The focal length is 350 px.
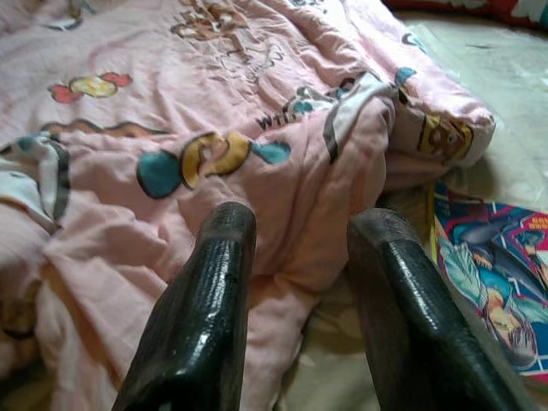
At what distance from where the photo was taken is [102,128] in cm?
46.4

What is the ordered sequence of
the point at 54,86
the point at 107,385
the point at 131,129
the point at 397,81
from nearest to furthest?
1. the point at 107,385
2. the point at 131,129
3. the point at 54,86
4. the point at 397,81

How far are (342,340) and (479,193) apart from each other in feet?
0.96

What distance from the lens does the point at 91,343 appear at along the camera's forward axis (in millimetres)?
198

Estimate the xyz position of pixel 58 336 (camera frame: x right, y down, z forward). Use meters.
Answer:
(-0.125, 0.074, 0.196)

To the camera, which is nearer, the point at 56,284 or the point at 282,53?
the point at 56,284

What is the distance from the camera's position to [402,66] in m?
0.64

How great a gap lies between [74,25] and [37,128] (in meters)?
0.32

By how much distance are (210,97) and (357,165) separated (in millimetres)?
342

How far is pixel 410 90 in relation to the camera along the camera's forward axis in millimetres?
594

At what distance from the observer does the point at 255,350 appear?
0.26 meters

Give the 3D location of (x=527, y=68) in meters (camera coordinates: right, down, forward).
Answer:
(0.557, -0.309, 0.766)

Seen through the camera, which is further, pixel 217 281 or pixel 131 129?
pixel 131 129

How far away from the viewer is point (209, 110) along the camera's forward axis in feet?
1.69

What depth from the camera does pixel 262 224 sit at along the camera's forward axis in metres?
0.29

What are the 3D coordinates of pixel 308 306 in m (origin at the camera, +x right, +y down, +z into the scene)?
(0.026, 0.084, 0.288)

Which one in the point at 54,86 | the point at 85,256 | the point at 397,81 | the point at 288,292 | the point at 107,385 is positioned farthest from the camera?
the point at 397,81

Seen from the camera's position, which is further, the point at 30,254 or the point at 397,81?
the point at 397,81

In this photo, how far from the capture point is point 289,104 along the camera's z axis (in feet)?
1.72

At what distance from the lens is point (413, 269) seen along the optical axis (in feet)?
0.22

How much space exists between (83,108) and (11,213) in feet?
0.97

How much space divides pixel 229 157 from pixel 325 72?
404 mm

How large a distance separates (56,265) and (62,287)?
0.054ft
